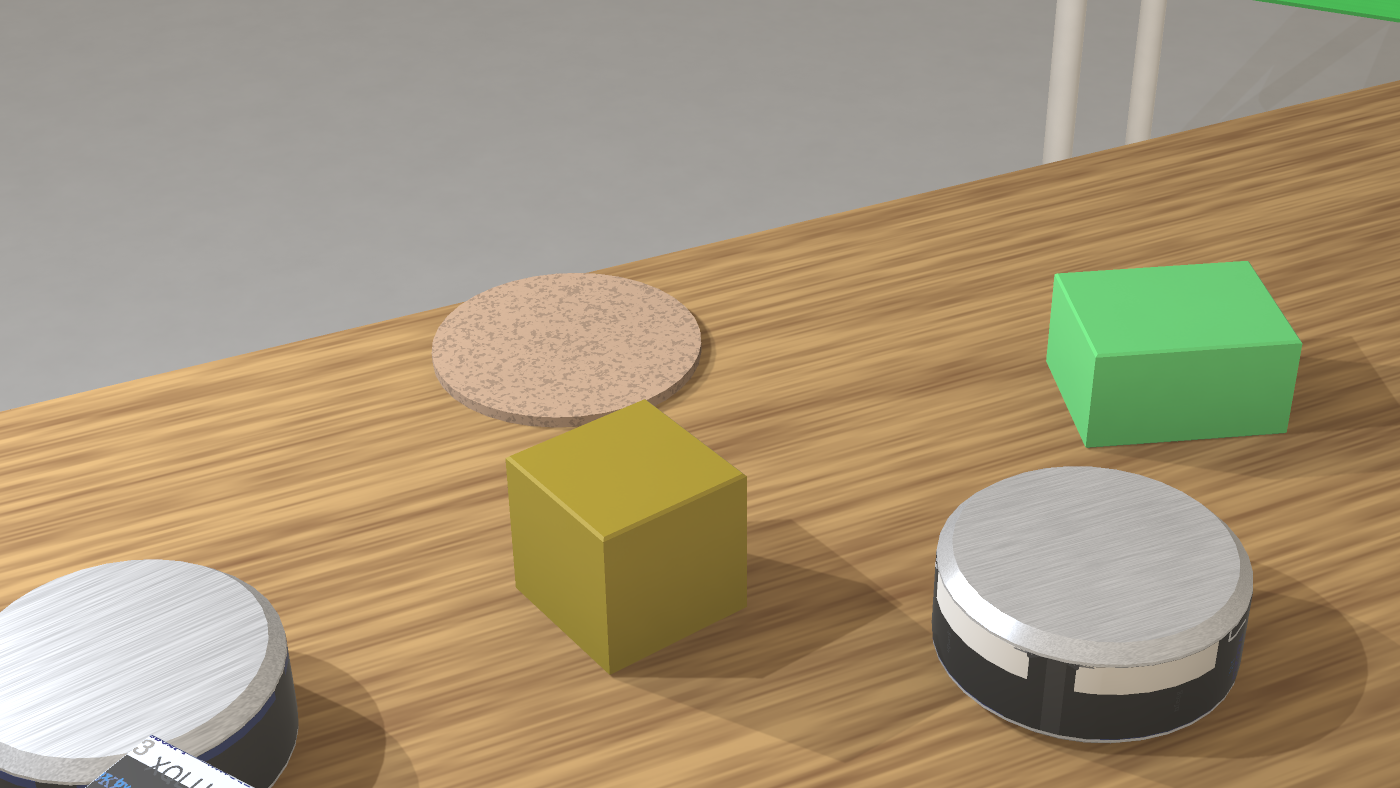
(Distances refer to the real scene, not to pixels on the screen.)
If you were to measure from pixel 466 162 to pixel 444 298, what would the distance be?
1.058 ft

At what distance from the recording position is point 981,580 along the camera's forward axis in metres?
0.55

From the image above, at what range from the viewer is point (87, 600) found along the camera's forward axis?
547 mm

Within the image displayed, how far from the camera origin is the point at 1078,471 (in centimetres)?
58.9

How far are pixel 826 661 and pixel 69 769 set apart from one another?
0.668ft

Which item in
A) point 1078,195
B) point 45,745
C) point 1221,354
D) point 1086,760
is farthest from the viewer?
point 1078,195

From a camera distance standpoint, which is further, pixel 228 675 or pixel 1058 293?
pixel 1058 293

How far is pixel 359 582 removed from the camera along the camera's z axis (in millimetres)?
607

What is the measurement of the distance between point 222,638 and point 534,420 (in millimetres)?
164

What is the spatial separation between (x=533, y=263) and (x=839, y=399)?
166.7 cm

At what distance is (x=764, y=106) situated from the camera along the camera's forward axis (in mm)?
2653

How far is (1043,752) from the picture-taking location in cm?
54.4

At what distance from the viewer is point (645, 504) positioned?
0.56m

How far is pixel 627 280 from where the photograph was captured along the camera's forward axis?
74.2 centimetres

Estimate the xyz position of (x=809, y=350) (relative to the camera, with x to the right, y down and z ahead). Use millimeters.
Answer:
(38, -15, 709)

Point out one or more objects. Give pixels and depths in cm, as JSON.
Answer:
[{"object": "box", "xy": [1171, 354], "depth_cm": 64.1}, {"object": "coaster", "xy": [565, 349], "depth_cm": 70.4}]

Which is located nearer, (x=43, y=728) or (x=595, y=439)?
(x=43, y=728)

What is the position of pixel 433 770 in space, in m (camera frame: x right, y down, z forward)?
(-0.070, 0.099, 0.542)
